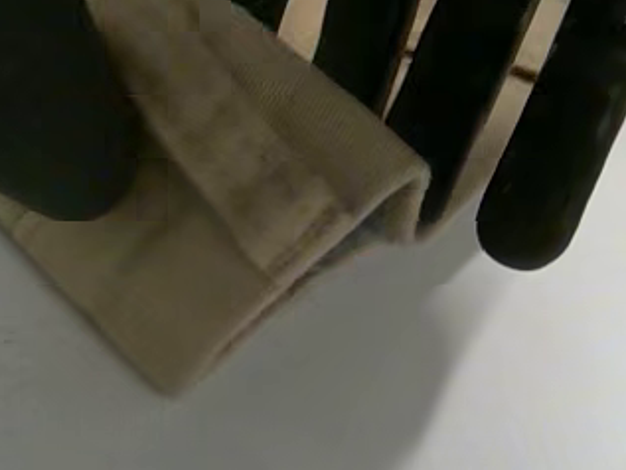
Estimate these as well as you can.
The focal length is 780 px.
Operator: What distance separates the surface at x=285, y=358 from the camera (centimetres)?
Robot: about 14.4 centimetres
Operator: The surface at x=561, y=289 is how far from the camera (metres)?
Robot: about 0.220 metres
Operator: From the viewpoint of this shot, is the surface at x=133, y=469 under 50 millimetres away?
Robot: no
